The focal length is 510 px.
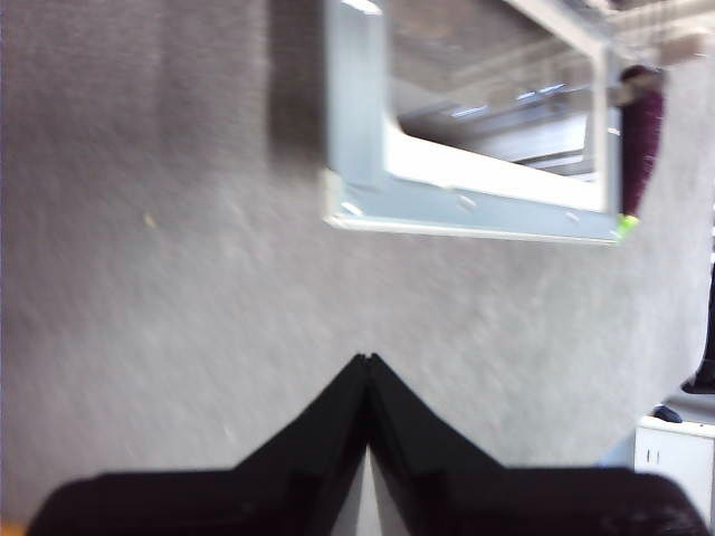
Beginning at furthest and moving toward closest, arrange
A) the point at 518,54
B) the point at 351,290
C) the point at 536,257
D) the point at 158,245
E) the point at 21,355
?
the point at 536,257 > the point at 518,54 > the point at 351,290 > the point at 158,245 > the point at 21,355

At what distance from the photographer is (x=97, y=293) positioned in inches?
6.95

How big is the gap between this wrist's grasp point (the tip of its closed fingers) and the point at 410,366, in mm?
174

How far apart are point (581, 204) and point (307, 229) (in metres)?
0.189

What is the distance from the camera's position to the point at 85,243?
0.570 ft

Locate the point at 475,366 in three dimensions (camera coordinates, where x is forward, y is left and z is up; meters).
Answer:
(0.339, -0.073, -0.066)

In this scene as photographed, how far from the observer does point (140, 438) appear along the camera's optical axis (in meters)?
0.187

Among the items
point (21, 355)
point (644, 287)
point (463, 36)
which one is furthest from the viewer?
point (644, 287)

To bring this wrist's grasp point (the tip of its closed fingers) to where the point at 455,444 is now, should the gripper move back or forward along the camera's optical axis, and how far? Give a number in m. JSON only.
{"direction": "back", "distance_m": 0.038}

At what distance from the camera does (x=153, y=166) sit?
189mm

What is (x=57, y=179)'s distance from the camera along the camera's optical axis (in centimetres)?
16.8

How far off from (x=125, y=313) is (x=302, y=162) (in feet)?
0.334

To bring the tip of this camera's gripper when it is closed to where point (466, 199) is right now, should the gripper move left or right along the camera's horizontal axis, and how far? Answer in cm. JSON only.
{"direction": "right", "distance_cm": 4.6}

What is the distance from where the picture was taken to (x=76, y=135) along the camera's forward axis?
171 mm

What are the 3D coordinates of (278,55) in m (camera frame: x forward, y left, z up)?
(0.227, 0.039, 0.095)

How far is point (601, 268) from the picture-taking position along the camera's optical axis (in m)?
0.481

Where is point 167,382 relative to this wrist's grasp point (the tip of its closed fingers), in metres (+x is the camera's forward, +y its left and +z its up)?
(0.071, 0.077, -0.014)

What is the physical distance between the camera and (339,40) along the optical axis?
0.618 ft

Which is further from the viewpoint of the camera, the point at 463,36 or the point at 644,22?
the point at 644,22

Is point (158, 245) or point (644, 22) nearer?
point (158, 245)

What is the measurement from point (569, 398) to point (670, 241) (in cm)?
31.0

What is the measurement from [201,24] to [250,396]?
154 millimetres

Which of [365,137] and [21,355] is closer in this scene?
[21,355]

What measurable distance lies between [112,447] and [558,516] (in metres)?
0.173

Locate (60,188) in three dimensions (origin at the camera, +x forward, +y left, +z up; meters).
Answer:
(0.168, 0.101, 0.027)

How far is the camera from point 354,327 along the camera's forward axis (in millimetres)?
262

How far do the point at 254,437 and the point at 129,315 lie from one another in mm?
77
